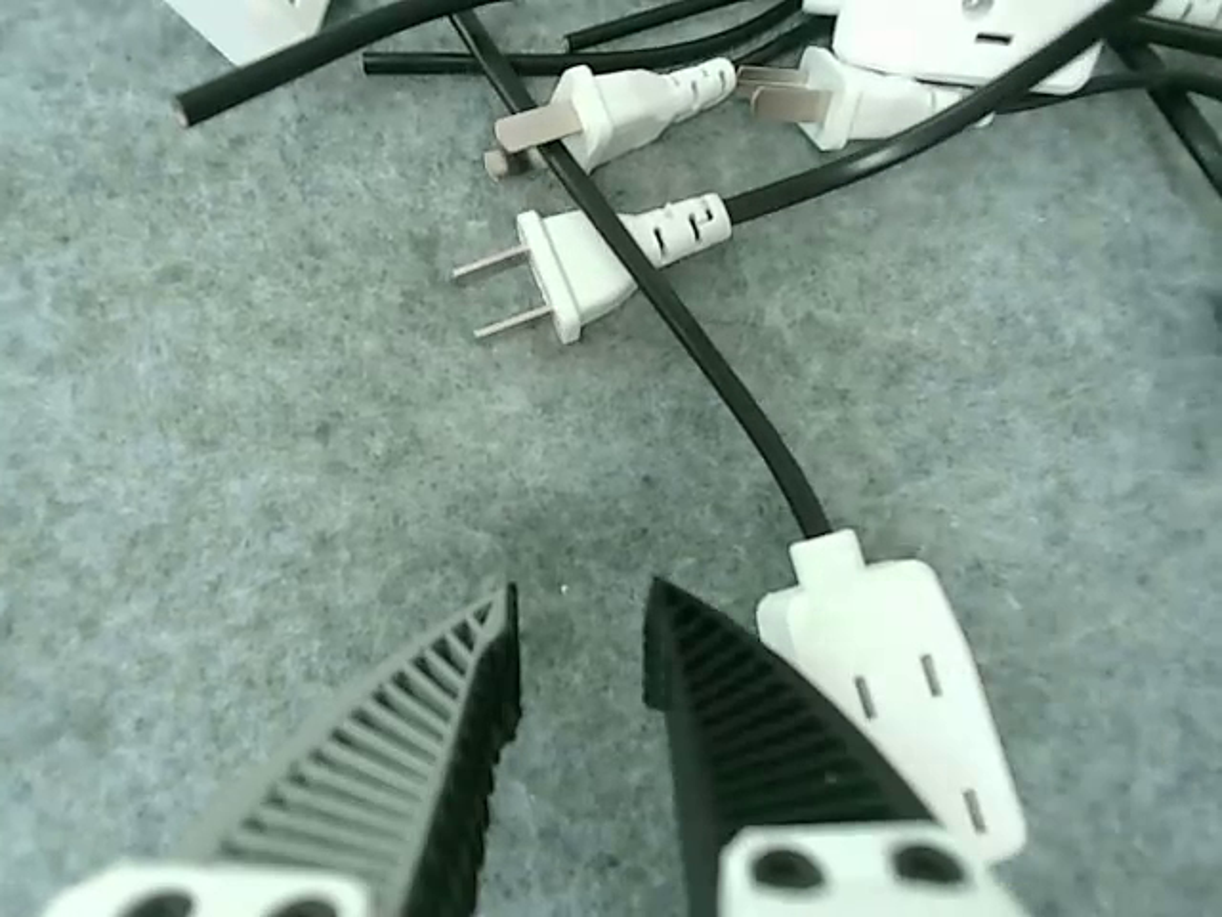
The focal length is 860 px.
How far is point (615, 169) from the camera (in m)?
0.167
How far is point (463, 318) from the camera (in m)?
0.160
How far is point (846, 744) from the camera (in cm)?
8.6
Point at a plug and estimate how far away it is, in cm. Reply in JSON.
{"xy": [604, 115], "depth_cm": 15.1}
